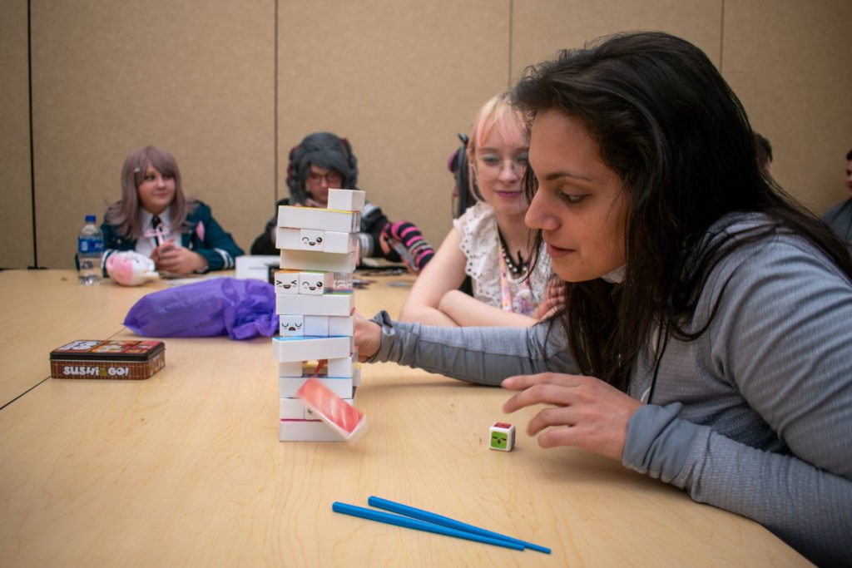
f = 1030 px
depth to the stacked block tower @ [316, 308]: 105.1 cm
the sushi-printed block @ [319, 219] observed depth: 104.6 cm
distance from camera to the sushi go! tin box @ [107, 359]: 128.7 cm
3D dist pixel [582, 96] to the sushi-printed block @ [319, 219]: 28.8 cm
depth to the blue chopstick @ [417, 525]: 88.7 cm
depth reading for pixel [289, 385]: 105.7 cm
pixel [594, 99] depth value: 96.2 cm
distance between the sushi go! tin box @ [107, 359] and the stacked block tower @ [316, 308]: 37.6 cm
